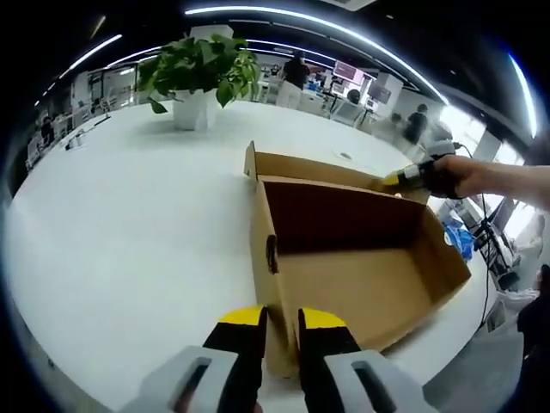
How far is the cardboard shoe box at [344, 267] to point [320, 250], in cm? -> 3.5
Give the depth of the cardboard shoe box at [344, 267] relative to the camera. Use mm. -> 206
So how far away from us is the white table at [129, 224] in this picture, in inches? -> 7.3
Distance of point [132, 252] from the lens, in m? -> 0.164
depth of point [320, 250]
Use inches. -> 8.4
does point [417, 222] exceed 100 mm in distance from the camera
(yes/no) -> yes
